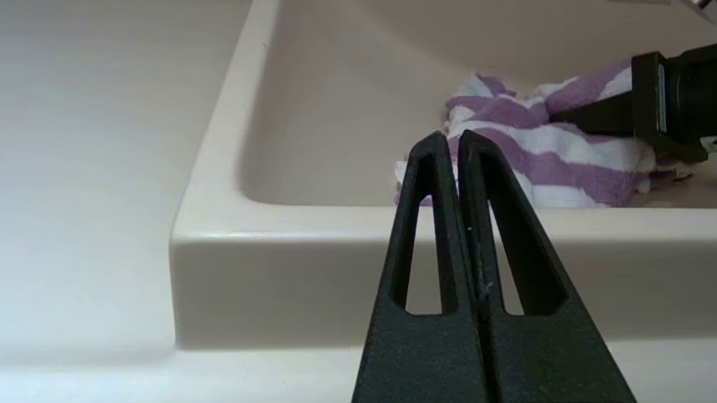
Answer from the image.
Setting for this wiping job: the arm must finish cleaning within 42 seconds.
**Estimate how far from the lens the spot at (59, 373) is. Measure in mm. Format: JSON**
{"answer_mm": 193}

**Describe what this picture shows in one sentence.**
A black two-fingered gripper points toward a cream sink where a purple-and-white striped cloth lies bunched up, with another black device touching the cloth from the right.

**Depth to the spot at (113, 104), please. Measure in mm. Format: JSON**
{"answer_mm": 313}

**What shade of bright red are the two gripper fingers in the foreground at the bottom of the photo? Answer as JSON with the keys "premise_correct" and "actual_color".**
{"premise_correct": false, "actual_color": "black"}

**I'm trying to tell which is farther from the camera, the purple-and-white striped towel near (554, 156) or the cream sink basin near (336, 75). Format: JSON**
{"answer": "cream sink basin"}

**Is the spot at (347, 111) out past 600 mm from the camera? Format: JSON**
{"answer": false}

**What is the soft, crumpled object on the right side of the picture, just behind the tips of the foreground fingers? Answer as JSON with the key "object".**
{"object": "striped towel"}

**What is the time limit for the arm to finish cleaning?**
The arm must finish cleaning within 42 seconds.

